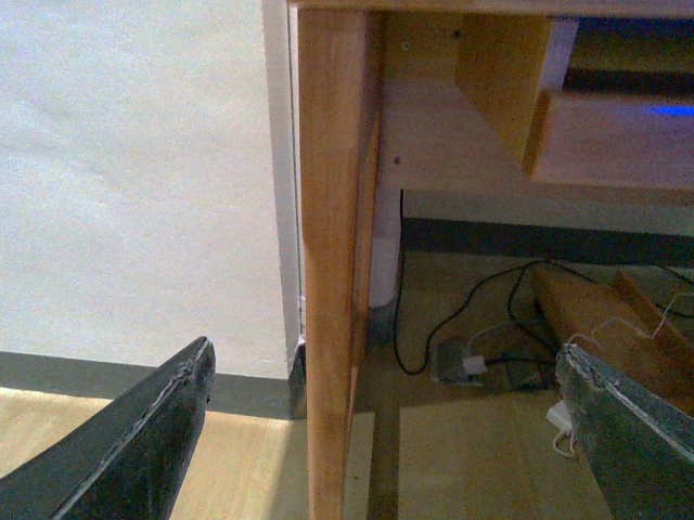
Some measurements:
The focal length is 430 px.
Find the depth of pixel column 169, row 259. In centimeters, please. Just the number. 69.9
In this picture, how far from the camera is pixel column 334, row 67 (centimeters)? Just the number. 24.0
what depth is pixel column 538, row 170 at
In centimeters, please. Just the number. 24.9
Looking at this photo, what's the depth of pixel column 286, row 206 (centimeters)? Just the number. 67.8
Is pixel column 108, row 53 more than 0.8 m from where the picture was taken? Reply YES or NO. NO
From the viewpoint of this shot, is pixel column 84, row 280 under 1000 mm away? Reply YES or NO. YES
